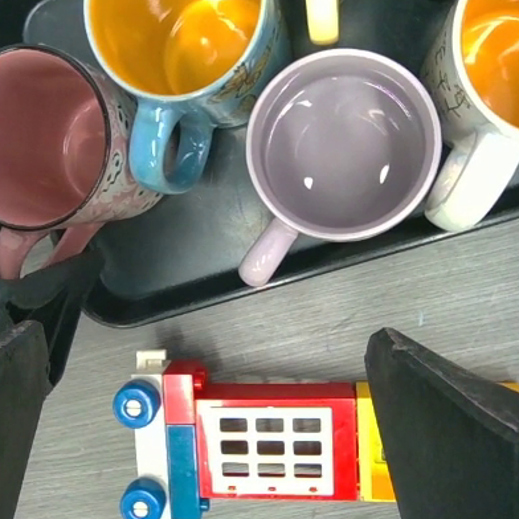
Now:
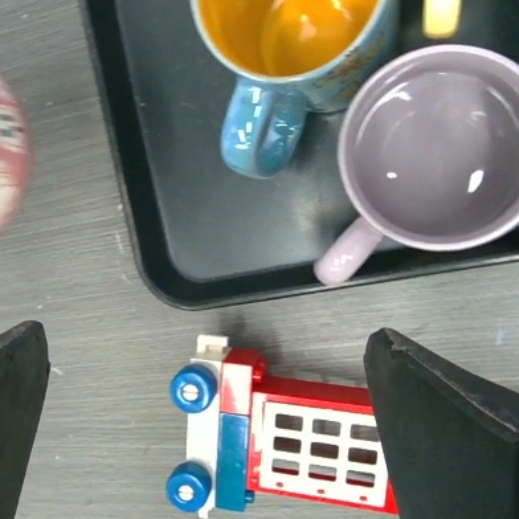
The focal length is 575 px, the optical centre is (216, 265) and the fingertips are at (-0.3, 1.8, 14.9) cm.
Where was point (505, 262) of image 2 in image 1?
[415, 247]
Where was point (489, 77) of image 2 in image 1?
[375, 77]
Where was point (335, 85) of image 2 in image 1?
[232, 99]
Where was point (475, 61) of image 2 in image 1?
[358, 63]
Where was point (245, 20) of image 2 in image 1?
[145, 48]
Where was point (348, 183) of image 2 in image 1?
[260, 187]
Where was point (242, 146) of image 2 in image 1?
[150, 164]
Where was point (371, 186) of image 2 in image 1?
[284, 188]
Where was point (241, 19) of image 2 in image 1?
[141, 46]
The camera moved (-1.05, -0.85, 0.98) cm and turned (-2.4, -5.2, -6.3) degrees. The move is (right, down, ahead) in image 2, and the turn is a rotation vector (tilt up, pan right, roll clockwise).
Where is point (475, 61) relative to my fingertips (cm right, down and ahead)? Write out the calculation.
Same point in image 1: (358, 63)
Lens distortion: small
Corrected for the turn = (358, 63) rotated by (2.4, 5.2, 6.3) degrees = (441, 50)
Disparity in x = 441 − 475 = -34 px
Pixels from centre = 441 − 216 = 225 px
Depth = (focal length × move right − pixels from centre × move ahead) / disparity = (575 × (-1.05) − 225 × 0.98) / (-34) = (-603.75 − 220.5) / (-34) = -824.25 / (-34) = 24.2 cm
Right of the camera ≈ 11.0 cm
Down from the camera ≈ -8.7 cm
From the fingertips = (right, down, depth) − fingertips = (11.0, -8.7, 24.2) − (-0.3, 1.8, 14.9) = (11.3, -10.5, 9.3) cm
Between the fingers? no
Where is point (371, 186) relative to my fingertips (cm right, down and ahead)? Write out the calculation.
Same point in image 1: (284, 188)
Lens distortion: small
Corrected for the turn = (284, 188) rotated by (2.4, 5.2, 6.3) degrees = (348, 173)
Disparity in x = 348 − 371 = -23 px
Pixels from centre = 348 − 216 = 132 px
Depth = (focal length × move right − pixels from centre × move ahead) / disparity = (575 × (-1.05) − 132 × 0.98) / (-23) = (-603.75 − 129.36) / (-23) = -733.11 / (-23) = 31.9 cm
Right of the camera = (x − centre x) × depth / focal length = (371 − 216) × 31.9 / 575 = 8.6 cm
Down from the camera = (y − centre y) × depth / focal length = (186 − 265) × 31.9 / 575 = -4.4 cm
From the fingertips = (right, down, depth) − fingertips = (8.6, -4.4, 31.9) − (-0.3, 1.8, 14.9) = (8.9, -6.2, 17.0) cm
Between the fingers? no
